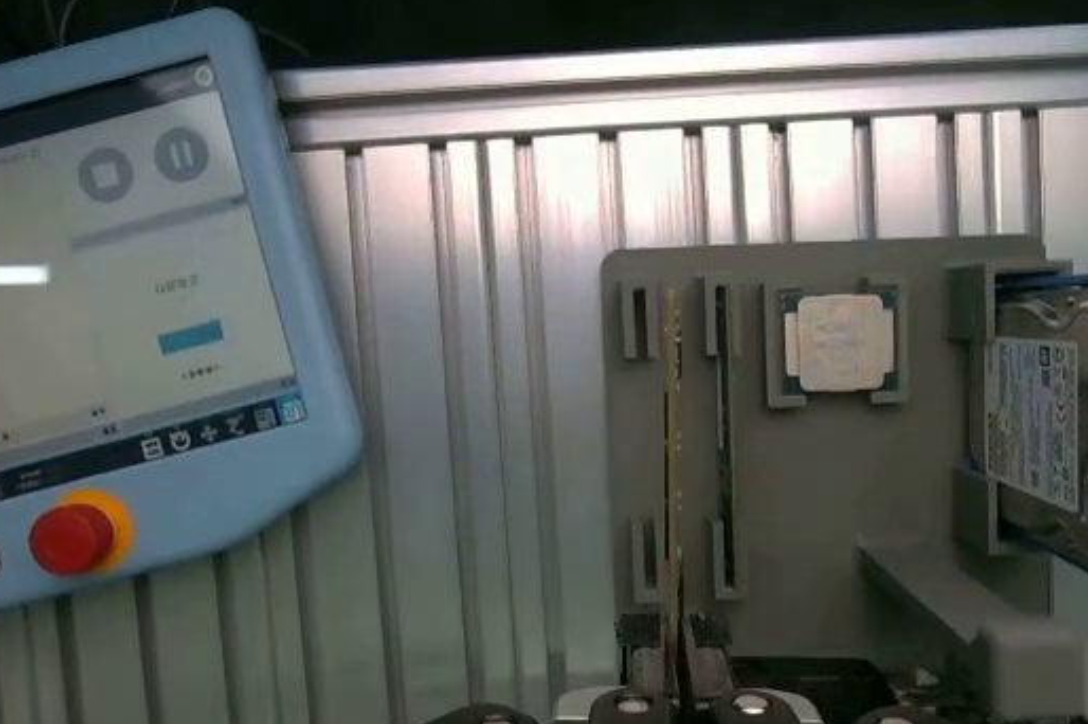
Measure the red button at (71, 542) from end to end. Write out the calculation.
Real span ≈ 2.9 cm
Edge pixels: (71, 504), (71, 574)
Span in the image = 574 - 504 = 70 px
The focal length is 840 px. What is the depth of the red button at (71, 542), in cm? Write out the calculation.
Distance from the camera = focal length * real span / span in the image = 840 * 2.9 / 70 = 34.8 cm
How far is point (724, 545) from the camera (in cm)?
38.5
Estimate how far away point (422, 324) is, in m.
0.392
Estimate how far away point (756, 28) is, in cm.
116.1
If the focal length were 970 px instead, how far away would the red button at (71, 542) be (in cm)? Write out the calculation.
Distance from the camera = focal length * real span / span in the image = 970 * 2.9 / 70 = 40.2 cm
